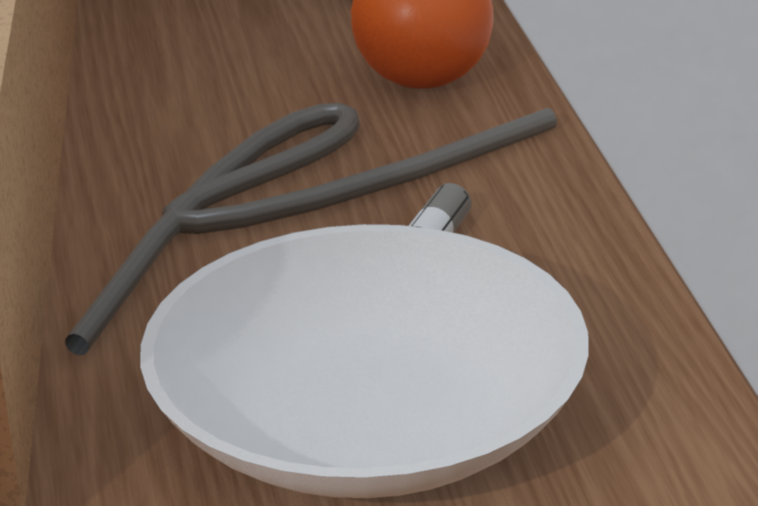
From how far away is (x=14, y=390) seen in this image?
43.3 centimetres

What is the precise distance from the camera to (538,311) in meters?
0.47

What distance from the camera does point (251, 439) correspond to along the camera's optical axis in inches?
17.65

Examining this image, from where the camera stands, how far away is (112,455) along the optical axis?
1.485ft

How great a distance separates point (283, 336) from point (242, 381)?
0.75 inches

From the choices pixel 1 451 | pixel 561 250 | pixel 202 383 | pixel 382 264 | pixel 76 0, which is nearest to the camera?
pixel 1 451

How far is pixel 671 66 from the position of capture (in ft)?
7.19

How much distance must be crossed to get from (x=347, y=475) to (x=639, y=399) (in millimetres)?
90

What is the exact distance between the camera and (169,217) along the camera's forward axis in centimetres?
53.1

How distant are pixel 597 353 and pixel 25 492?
14.1cm

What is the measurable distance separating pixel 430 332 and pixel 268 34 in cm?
19.0

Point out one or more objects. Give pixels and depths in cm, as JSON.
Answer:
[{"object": "bowl", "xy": [364, 358], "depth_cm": 47.6}]

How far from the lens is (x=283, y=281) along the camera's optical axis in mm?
485

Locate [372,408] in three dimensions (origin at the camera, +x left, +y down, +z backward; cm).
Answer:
(0.2, 3.6, -45.8)

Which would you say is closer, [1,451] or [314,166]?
[1,451]

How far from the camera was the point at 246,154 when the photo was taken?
562 millimetres

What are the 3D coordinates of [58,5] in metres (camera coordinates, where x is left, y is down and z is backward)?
(0.097, -0.074, -0.600)

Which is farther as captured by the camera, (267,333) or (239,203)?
(239,203)
